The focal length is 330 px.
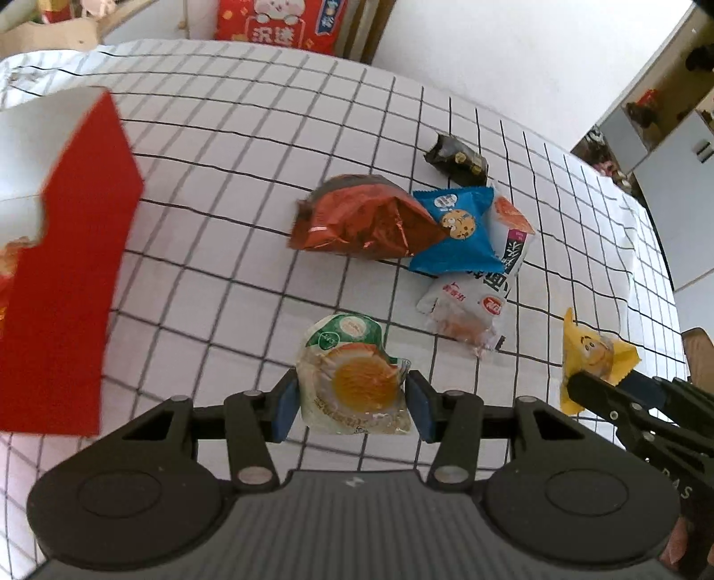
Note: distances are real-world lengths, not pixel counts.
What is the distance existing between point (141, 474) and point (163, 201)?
24.0 centimetres

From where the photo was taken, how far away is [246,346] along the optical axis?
0.208 metres

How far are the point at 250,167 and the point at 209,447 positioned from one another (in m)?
0.218

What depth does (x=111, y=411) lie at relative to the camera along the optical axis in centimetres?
16.8

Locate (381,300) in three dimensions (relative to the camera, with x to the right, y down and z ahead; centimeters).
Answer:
(2.0, 0.2, 24.0)

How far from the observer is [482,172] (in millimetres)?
276

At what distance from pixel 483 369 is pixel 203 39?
948 millimetres

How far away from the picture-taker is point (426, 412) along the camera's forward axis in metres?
0.100

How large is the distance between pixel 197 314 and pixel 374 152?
8.35 inches

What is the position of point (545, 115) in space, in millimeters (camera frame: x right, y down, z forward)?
(673, -640, 898)

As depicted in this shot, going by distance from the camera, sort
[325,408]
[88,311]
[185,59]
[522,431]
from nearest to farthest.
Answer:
1. [522,431]
2. [325,408]
3. [88,311]
4. [185,59]

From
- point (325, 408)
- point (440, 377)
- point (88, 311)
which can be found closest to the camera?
point (325, 408)

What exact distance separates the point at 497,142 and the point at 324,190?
0.263 metres

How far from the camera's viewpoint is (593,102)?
77.8 centimetres

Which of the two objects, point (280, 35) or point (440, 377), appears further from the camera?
point (280, 35)

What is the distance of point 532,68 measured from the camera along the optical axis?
74.9 centimetres

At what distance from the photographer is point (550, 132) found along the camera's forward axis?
0.959 metres

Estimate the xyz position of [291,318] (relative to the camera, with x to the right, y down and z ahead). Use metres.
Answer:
(-0.042, 0.014, 0.221)

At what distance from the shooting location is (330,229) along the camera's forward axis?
0.193 meters

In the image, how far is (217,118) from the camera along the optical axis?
274 millimetres

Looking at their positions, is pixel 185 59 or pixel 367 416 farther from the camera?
pixel 185 59

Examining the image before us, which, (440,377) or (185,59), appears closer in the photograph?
(440,377)

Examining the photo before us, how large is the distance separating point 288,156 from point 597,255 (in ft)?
1.192
